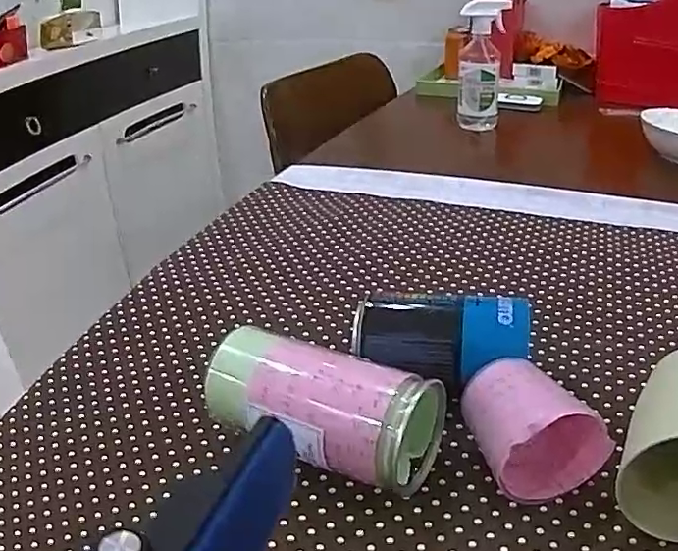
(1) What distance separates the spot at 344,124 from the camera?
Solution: About 111.8 centimeters.
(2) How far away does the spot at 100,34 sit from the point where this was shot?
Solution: About 132.6 centimeters.
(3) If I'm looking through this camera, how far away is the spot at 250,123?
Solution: About 172.2 centimeters.
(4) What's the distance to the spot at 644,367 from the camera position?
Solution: About 40.1 centimeters.
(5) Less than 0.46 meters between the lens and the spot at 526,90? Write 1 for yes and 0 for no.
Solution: 0
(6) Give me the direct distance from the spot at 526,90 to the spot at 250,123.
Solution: About 87.6 centimeters.
